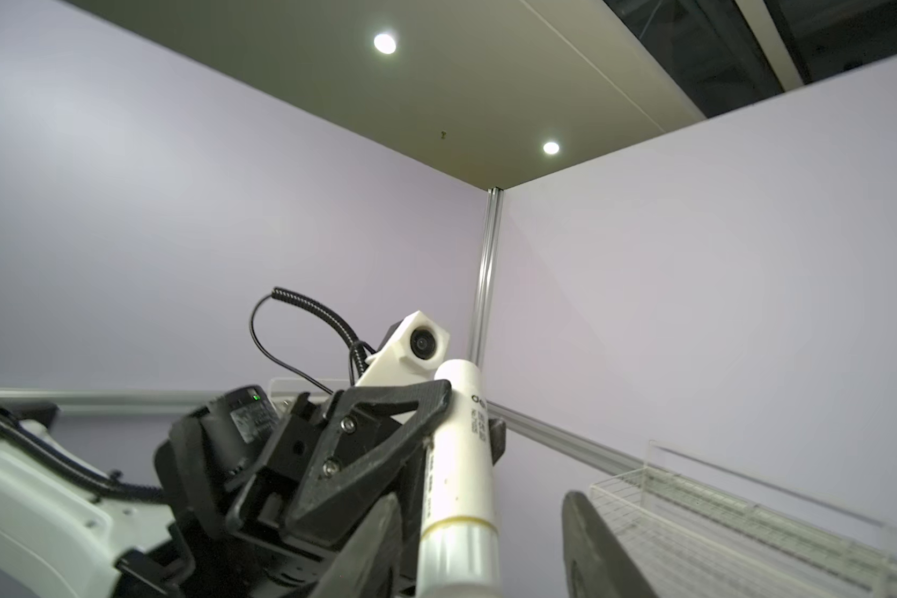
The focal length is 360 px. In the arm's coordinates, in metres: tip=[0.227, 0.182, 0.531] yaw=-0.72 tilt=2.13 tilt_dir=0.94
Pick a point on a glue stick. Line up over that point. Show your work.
Glue stick: at (460, 496)
Going straight down, the gripper lands at: (472, 580)
Offset right in the image ≈ -0.007 m
Offset up in the image ≈ 0.018 m
Image right, in the arm's axes = (cos(yaw), sin(yaw)) = (cos(-0.72), sin(-0.72)) = (0.752, -0.659)
Image up, in the arm's axes = (-sin(yaw), cos(yaw)) = (0.659, 0.752)
Move = offset right × image right + offset up × image up = -0.007 × (0.752, -0.659) + 0.018 × (0.659, 0.752) = (0.007, 0.018) m
Goal = tip + move = (0.227, 0.182) + (0.007, 0.018) = (0.234, 0.200) m
Length of the move = √(0.007² + 0.018²) = 0.019 m
Lined up before the move (within 0.02 m)? 0.019 < 0.02, so yes
